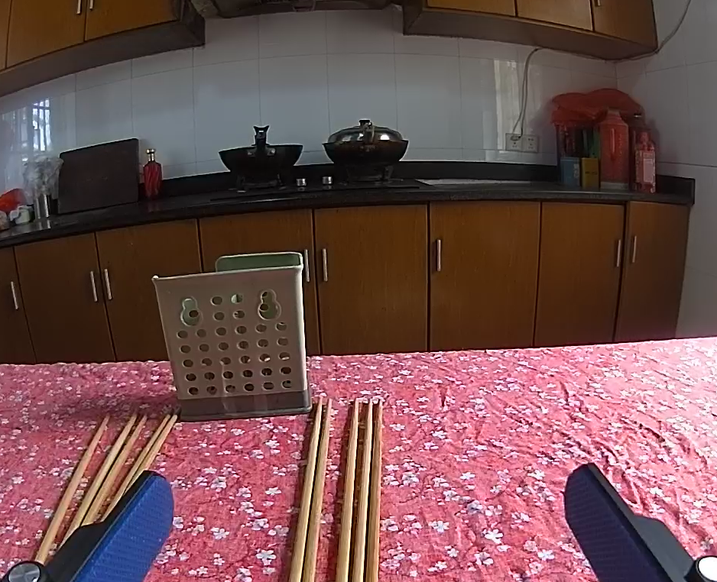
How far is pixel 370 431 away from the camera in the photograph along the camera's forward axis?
0.397 m

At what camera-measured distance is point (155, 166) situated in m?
1.884

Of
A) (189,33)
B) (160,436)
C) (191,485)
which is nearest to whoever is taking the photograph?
(191,485)

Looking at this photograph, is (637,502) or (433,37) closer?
(637,502)

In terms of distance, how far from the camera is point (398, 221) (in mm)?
1556

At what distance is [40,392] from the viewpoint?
478mm

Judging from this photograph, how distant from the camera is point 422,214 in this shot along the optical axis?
1.557 metres

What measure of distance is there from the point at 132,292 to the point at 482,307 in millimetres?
1243

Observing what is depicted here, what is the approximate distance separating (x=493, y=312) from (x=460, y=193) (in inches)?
17.60

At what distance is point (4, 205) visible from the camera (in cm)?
179.6

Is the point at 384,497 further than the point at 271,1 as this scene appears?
No

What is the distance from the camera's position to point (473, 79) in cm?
199.3

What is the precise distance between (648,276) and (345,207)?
1257 mm

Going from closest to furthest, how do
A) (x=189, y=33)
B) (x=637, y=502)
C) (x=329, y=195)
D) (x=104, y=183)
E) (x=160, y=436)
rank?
1. (x=637, y=502)
2. (x=160, y=436)
3. (x=329, y=195)
4. (x=189, y=33)
5. (x=104, y=183)

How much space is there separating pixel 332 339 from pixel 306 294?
0.611 ft

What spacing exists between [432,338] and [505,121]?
3.704 feet

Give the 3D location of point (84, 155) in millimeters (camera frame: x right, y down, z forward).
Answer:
(-1249, -648, 1844)

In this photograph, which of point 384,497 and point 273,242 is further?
point 273,242

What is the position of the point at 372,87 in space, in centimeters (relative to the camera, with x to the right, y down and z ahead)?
(5.8, -90.9, 196.7)

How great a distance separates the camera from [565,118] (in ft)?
6.411

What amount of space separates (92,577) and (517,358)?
546 millimetres

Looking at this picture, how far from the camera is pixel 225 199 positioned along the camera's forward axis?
1565 mm

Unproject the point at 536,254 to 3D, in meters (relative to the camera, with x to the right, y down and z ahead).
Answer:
(0.640, -0.140, 1.627)
